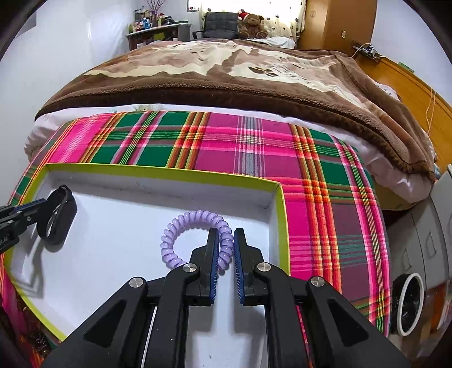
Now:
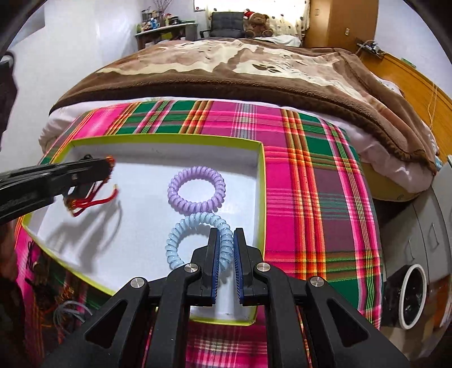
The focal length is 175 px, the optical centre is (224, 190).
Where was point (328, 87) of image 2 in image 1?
[329, 93]
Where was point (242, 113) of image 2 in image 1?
[246, 130]
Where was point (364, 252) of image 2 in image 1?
[378, 294]
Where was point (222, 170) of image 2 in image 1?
[227, 214]
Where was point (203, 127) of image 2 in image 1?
[200, 149]
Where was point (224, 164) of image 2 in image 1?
[229, 207]
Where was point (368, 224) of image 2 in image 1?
[383, 264]
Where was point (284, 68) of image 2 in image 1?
[281, 72]
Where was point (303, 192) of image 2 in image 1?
[322, 238]
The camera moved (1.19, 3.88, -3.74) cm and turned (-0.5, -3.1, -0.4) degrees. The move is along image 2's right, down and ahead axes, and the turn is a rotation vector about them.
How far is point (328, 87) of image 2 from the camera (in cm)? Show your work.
In image 1: (329, 93)
Lens distortion: too large to triangulate
Depth ~ 48.5 cm
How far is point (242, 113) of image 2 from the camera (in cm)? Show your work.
In image 1: (246, 130)
Lens distortion: too large to triangulate
Depth ~ 24.3 cm
